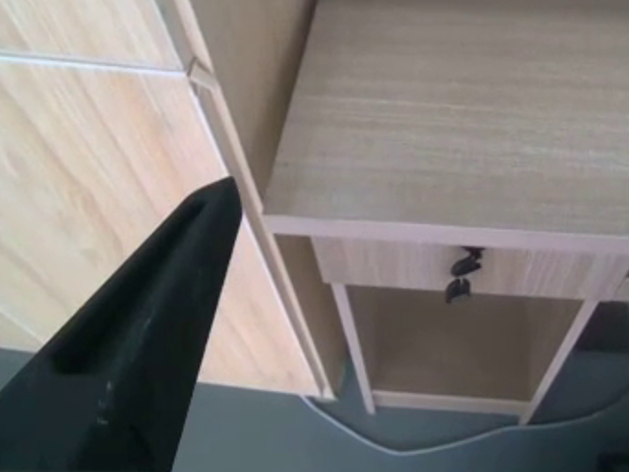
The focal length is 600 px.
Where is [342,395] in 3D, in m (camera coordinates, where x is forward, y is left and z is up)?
(1.140, -0.054, -0.297)

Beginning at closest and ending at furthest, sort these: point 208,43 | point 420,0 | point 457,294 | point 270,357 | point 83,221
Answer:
point 208,43
point 457,294
point 420,0
point 83,221
point 270,357

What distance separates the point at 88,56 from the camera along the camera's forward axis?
45.1cm

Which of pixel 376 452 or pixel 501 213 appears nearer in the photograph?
pixel 501 213

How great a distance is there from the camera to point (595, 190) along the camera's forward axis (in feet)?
1.55

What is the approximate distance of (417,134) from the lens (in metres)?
0.53

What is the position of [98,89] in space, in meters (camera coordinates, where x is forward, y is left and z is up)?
(0.479, 0.157, 0.108)

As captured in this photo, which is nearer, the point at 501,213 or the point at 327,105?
the point at 501,213

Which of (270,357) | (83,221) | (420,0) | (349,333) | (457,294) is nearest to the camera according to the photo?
(457,294)

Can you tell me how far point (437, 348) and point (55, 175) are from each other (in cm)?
66.9

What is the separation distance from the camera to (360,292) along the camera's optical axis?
795 mm

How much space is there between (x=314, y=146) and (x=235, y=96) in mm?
78

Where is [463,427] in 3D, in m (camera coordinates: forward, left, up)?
(1.074, -0.268, -0.345)

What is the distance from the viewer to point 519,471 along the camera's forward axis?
1.02 metres

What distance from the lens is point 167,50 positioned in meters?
0.43

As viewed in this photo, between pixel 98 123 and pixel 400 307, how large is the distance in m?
0.69

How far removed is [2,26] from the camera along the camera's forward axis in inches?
17.55

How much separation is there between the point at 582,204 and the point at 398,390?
2.007 feet

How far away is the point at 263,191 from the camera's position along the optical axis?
582 millimetres

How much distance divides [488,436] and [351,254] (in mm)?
663

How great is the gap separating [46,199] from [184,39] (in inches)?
11.32

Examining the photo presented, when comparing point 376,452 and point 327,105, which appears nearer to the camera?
point 327,105

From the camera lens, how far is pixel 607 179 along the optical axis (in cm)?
47.8
